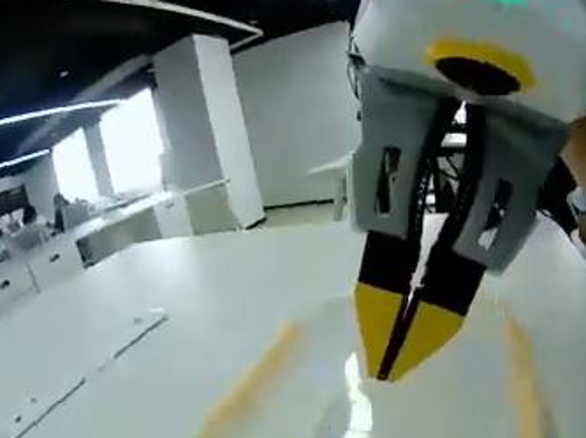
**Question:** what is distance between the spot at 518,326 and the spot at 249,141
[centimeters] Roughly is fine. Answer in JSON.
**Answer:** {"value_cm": 518}

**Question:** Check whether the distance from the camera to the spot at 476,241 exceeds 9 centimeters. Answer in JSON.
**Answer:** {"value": true}

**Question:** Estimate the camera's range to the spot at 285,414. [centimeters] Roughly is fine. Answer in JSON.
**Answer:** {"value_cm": 26}

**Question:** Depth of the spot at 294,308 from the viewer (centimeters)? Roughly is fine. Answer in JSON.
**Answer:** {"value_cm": 44}

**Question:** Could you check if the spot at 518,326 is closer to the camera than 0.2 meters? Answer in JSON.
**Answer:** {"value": false}

